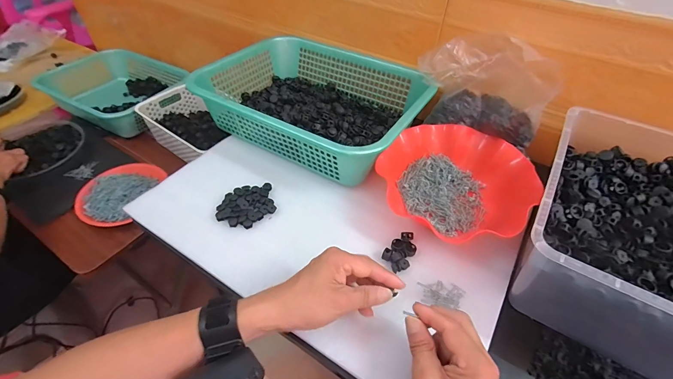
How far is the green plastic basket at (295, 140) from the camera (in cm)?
61.8
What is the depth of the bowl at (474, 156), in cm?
50.7
